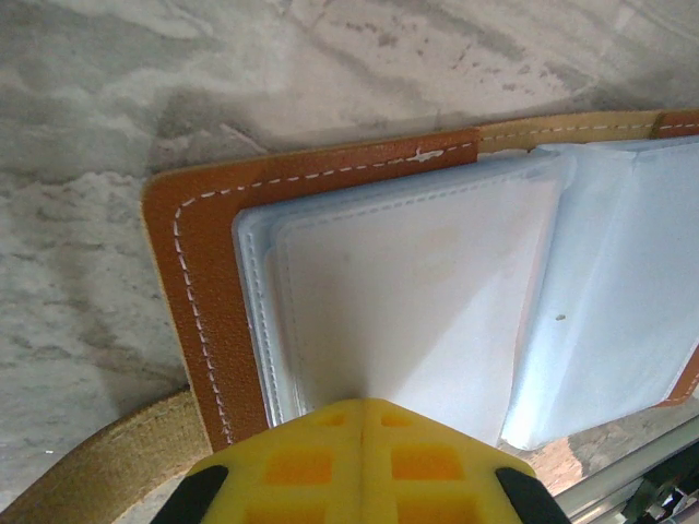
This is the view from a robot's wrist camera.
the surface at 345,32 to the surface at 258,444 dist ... 6.5 centimeters.
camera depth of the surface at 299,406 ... 8.4 centimeters.
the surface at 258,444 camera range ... 7.0 centimeters.
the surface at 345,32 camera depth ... 6.2 centimeters.
